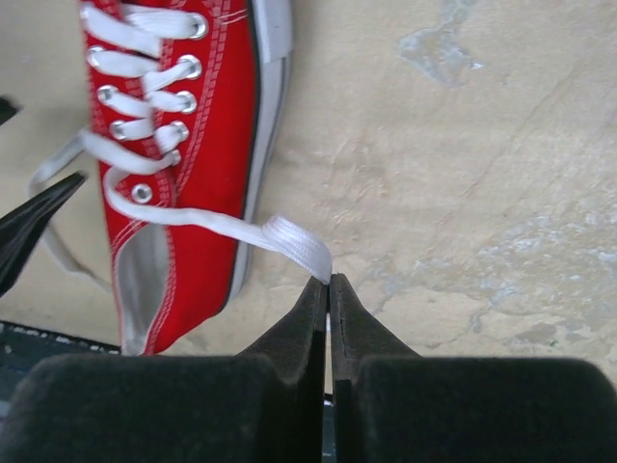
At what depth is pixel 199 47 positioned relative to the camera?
17.2 centimetres

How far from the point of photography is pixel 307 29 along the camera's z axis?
0.196 m

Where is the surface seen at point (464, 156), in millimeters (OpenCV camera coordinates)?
(76, -36, 201)

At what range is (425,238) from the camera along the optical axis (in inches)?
9.04

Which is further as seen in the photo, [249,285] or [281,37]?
[249,285]

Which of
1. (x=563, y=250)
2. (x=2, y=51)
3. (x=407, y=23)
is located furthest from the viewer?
(x=2, y=51)

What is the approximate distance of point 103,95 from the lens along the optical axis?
0.629ft

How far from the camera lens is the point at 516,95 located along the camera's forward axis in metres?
0.180

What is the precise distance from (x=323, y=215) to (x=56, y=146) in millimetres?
182

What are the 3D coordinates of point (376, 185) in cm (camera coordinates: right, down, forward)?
(3.7, -2.4, 22.3)

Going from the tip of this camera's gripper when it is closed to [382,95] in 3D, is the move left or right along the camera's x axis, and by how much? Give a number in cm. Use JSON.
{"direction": "right", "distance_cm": 2.8}

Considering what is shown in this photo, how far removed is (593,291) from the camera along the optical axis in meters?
0.213

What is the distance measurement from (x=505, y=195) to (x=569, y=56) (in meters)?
0.066

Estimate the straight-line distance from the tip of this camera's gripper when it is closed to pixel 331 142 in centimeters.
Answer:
9.5

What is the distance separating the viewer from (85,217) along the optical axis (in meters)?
0.306

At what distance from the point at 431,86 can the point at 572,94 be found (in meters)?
0.060

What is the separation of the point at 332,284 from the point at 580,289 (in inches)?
6.44

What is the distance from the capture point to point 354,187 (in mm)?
228

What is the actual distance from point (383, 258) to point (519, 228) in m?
0.075

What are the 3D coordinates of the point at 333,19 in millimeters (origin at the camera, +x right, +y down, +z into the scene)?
(11, -96, 190)

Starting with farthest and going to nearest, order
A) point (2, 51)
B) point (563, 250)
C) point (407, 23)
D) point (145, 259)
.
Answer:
point (2, 51)
point (145, 259)
point (563, 250)
point (407, 23)

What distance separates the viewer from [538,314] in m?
0.230

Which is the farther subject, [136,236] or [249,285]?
[249,285]

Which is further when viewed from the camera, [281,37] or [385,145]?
[385,145]

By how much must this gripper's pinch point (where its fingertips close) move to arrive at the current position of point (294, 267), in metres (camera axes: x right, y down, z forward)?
(-0.016, 0.006, 0.121)

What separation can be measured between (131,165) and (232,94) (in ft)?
0.188

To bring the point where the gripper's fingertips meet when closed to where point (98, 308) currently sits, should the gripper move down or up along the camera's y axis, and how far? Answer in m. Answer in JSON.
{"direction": "down", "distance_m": 0.047}
